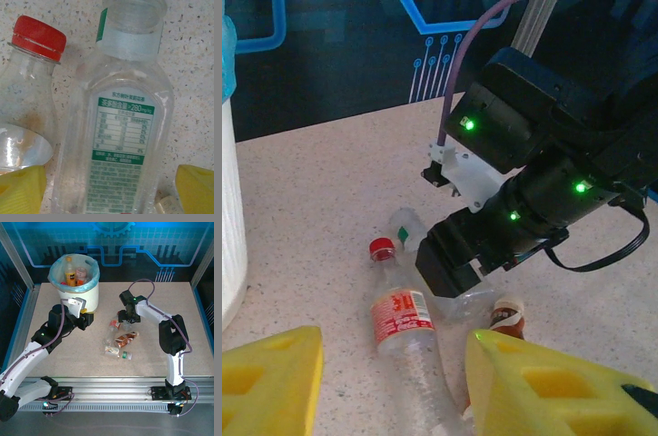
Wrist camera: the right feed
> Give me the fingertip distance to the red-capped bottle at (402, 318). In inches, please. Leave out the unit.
10.2
